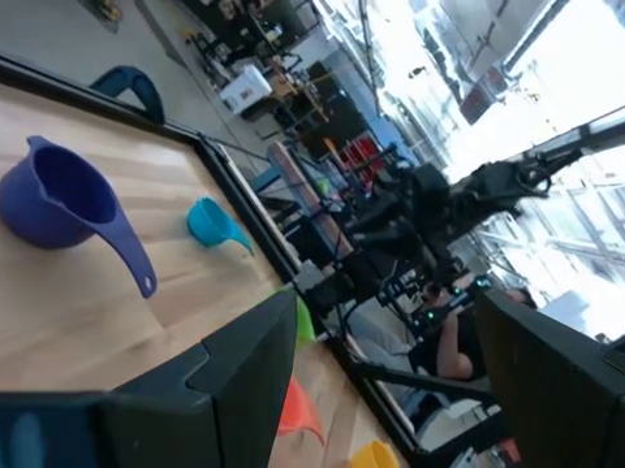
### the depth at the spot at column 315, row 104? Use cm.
497.8 centimeters

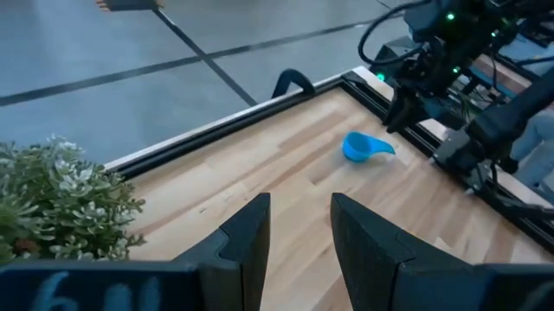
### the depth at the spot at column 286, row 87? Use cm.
71.2 centimeters

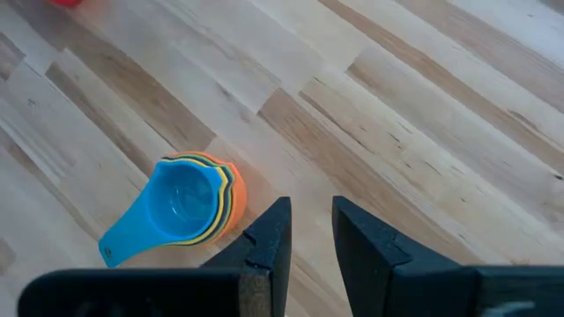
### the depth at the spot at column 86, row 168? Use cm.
33.5 centimeters

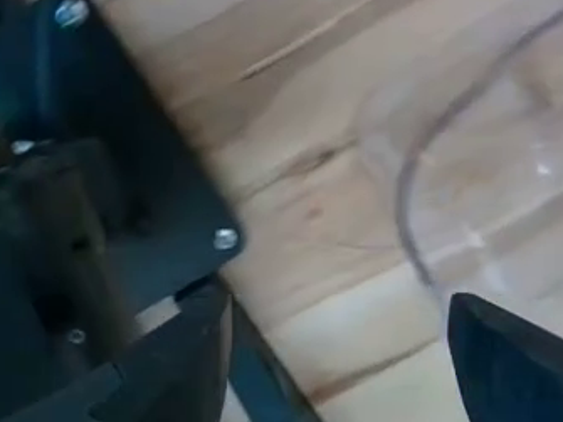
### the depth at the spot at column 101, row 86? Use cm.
21.3 centimeters

